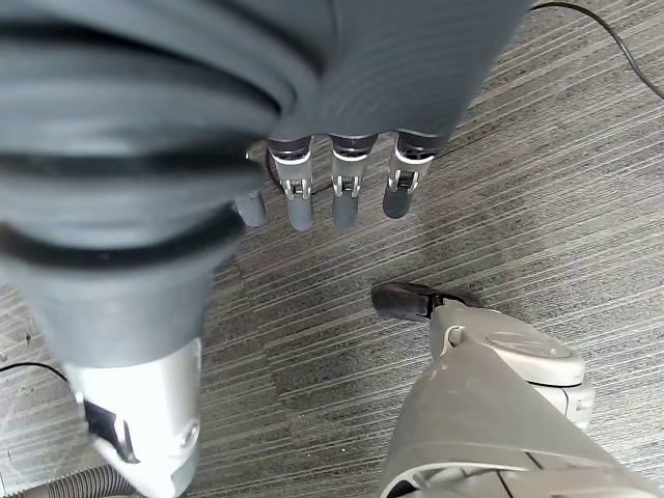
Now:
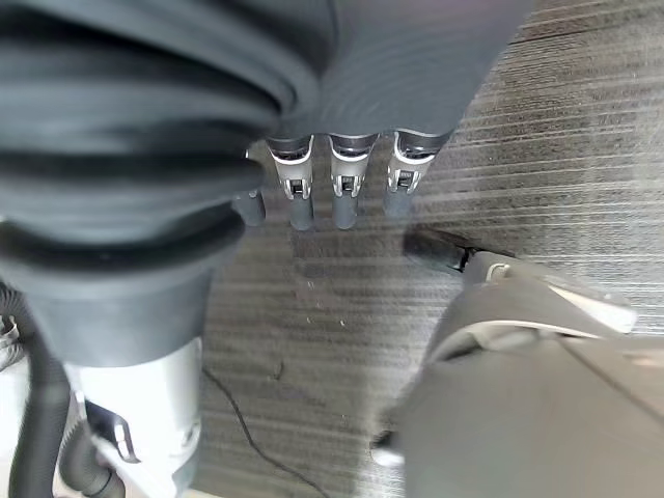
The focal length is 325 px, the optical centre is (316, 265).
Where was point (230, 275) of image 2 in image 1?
[225, 425]
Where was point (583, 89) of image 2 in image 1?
[470, 189]
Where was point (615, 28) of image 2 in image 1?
[475, 138]
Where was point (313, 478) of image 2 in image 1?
out of view
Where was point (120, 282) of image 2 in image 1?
on the gripper
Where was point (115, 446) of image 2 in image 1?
on the gripper
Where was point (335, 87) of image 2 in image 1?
on the gripper
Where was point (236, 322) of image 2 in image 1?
[241, 474]
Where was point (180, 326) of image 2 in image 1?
on the gripper
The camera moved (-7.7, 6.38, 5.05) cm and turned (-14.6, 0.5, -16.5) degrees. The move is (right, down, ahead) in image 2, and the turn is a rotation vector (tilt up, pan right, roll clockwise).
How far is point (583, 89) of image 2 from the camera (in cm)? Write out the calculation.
Match in image 1: (470, 189)
Lens distortion: small
Without the rotation = (470, 189) rotated by (14.6, -0.5, 16.5) degrees = (507, 148)
Shift in x = 507 − 583 = -76 px
Pixels from centre = 507 − 316 = 191 px
Depth = (focal length × move right − pixels from centre × move ahead) / shift = (325 × (-7.7) − 191 × 5.05) / (-76) = (-2502.5 − 964.55) / (-76) = -3467.05 / (-76) = 45.6 cm
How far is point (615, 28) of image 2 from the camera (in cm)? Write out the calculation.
Match in image 1: (475, 138)
Lens distortion: too large to triangulate
Depth by eye ≈ 41.9 cm
